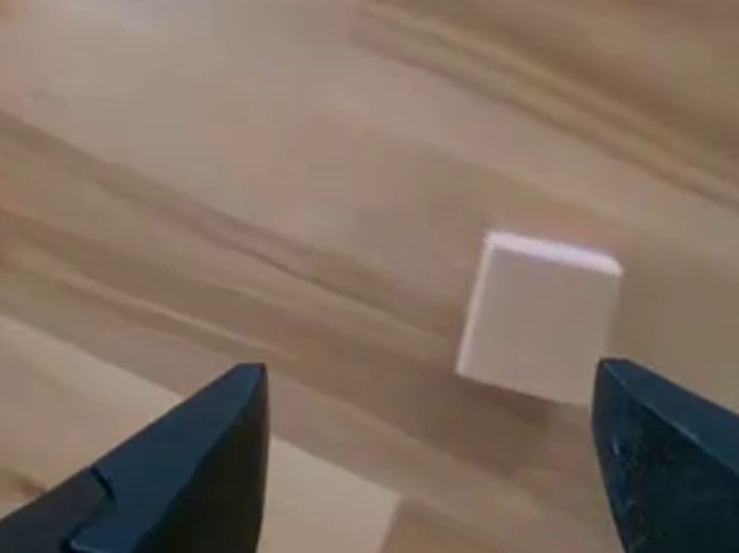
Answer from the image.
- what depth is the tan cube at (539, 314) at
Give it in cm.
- 17.7 cm
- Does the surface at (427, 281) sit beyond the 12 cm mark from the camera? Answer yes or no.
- yes
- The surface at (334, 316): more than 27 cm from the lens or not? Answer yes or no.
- no
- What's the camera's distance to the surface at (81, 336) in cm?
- 23.2 cm
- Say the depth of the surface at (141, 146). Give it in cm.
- 21.9 cm
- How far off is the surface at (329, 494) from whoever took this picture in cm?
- 22.4 cm
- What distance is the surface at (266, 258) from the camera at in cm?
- 21.7 cm
